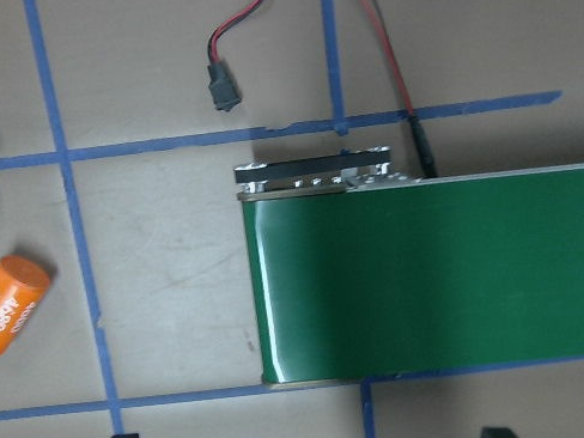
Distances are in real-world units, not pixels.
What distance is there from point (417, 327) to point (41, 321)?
1.103 ft

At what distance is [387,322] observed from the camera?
0.432m

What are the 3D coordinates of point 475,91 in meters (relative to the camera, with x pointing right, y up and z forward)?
(0.153, 0.106, 0.478)

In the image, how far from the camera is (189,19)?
457 mm

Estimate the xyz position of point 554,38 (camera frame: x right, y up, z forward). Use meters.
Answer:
(0.215, 0.147, 0.473)

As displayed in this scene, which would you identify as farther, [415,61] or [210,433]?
[210,433]

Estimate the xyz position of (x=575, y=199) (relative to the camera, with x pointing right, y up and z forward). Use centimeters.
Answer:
(20.9, 1.4, 42.3)

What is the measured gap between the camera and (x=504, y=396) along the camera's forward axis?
53.2cm

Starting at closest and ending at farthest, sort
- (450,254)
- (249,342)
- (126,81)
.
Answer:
(450,254), (126,81), (249,342)

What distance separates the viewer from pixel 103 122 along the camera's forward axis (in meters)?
0.469

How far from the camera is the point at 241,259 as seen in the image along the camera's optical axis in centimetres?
49.6

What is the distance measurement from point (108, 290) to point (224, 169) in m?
0.154

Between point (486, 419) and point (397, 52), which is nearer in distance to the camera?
point (397, 52)

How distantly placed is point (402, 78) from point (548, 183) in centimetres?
14.3

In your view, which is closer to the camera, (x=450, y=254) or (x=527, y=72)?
(x=450, y=254)

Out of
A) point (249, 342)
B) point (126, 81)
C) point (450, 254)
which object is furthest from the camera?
point (249, 342)

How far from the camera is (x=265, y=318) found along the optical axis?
1.407 feet

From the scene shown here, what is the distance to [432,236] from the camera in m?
0.422

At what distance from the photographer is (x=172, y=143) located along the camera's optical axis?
474 mm

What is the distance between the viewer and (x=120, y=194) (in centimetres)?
48.1

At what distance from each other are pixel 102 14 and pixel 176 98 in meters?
0.088

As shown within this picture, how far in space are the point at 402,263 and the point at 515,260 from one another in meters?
0.085

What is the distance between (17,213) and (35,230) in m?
0.021
